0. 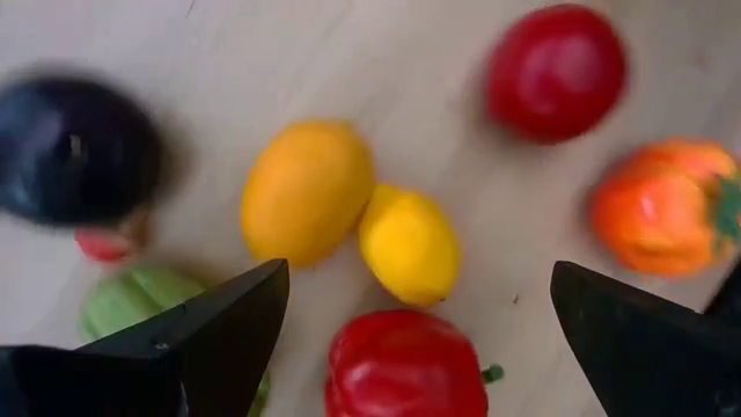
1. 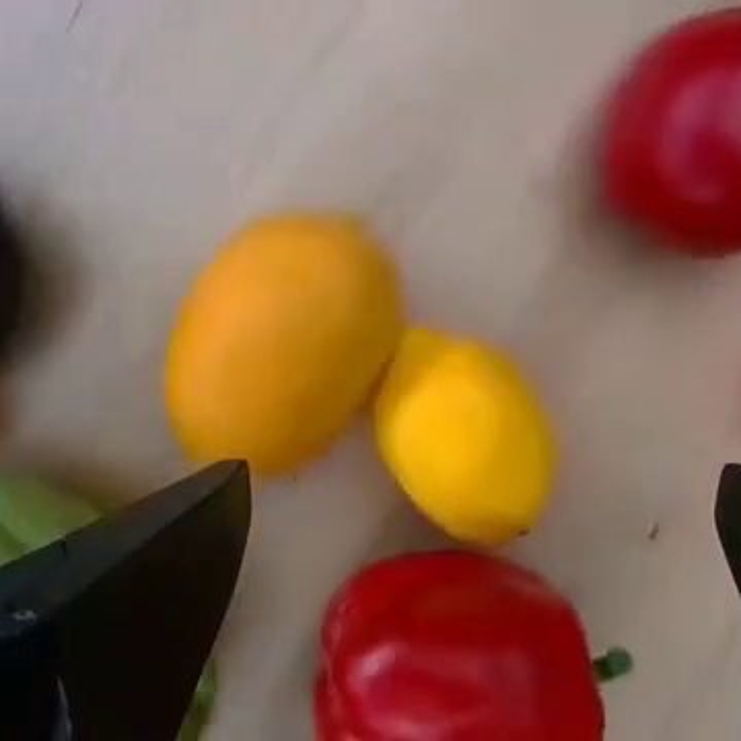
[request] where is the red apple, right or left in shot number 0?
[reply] right
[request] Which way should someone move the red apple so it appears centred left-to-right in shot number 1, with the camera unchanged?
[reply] left
